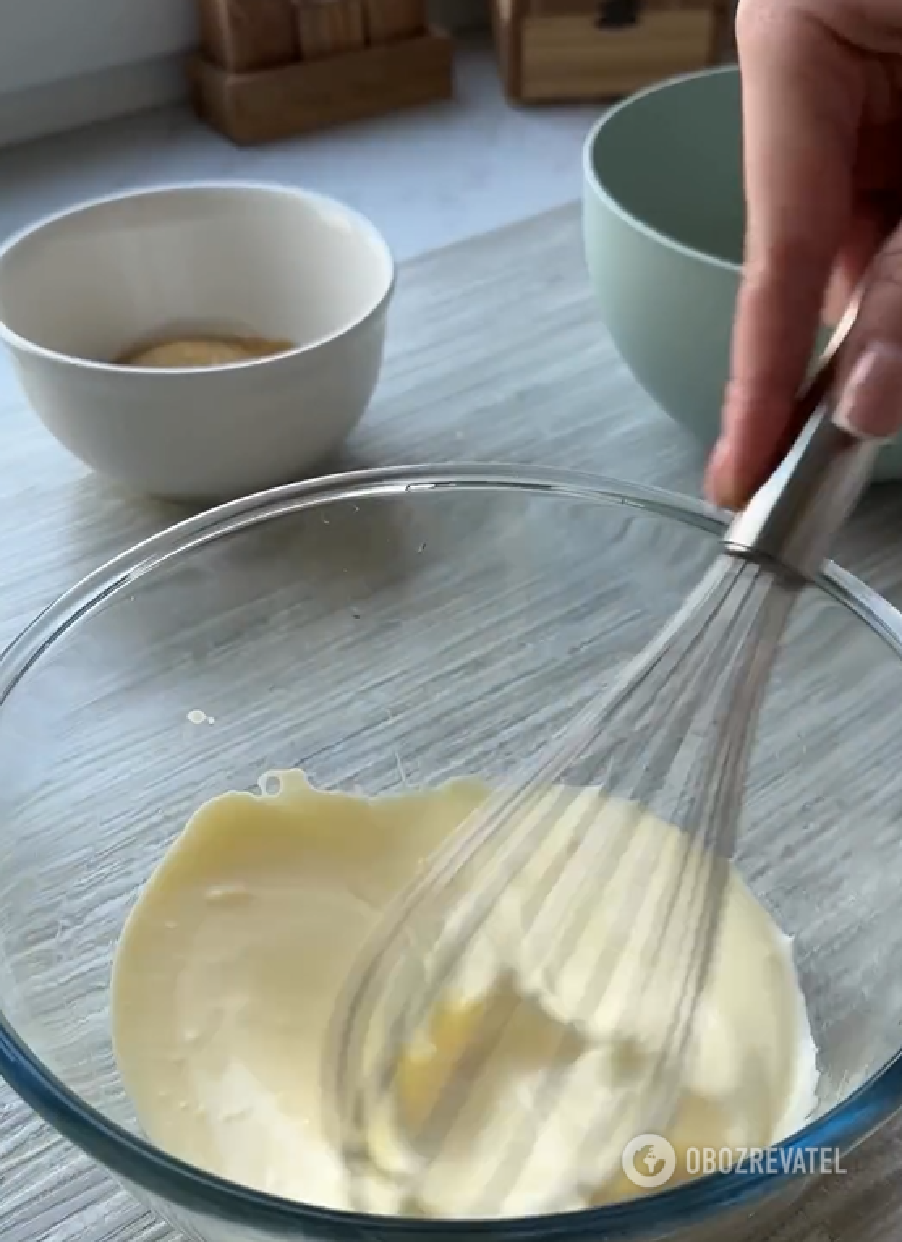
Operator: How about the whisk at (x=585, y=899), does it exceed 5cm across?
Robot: yes
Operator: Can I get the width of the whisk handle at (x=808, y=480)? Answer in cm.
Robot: Somewhere near 1.8cm.
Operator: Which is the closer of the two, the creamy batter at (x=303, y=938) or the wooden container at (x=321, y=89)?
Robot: Pretty sure it's the creamy batter.
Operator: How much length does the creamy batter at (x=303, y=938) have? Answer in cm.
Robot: Maybe 16.2cm.
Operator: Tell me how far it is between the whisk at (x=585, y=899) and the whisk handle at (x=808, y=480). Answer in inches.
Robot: That's roughly 4.7in.
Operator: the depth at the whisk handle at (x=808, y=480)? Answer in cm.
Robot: Its depth is about 48.6cm.
